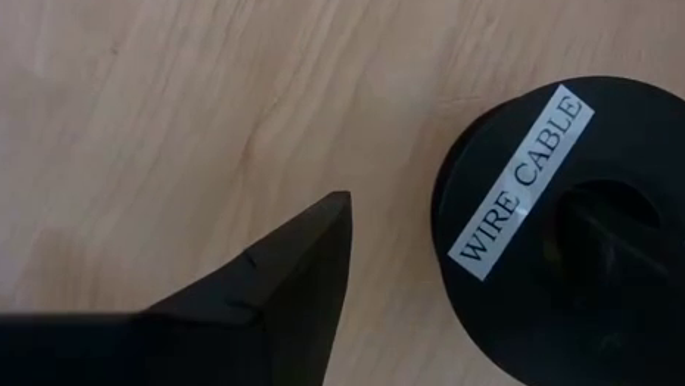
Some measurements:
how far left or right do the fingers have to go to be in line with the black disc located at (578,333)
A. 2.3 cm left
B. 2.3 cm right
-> B. 2.3 cm right
